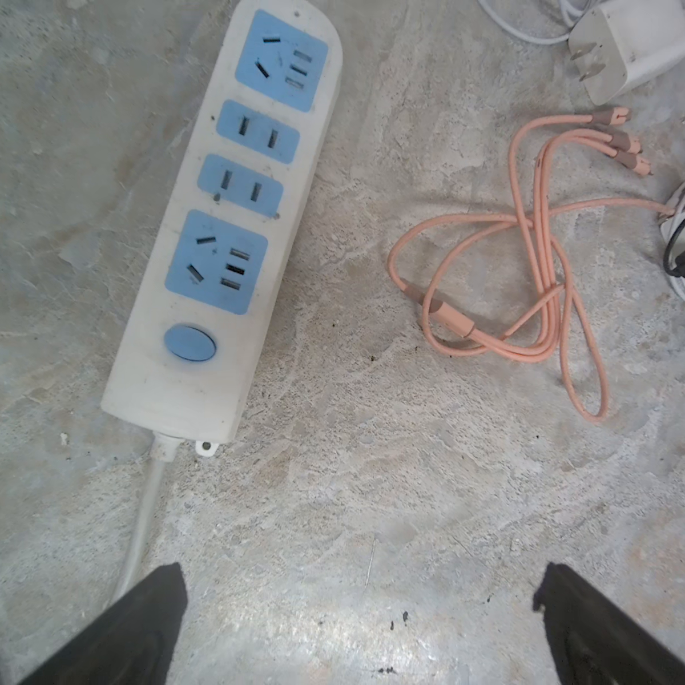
### Hit the plug sideways toward the farthest side edge of the frame. Which way is that, right or left?
Left.

### From the camera's view, if the gripper moved a little rightward, would the space between it and the plug get smaller or larger?
Smaller.

### From the camera's view, which side of the blue strip, left or right, is farther from the gripper?
Left.

### A curtain is raised over the photo from its bottom edge. Which of the plug or the blue strip gets covered first?
The blue strip.

### As seen from the camera, a string stretched from the gripper to the blue strip would run in which direction, left or right?
Left.

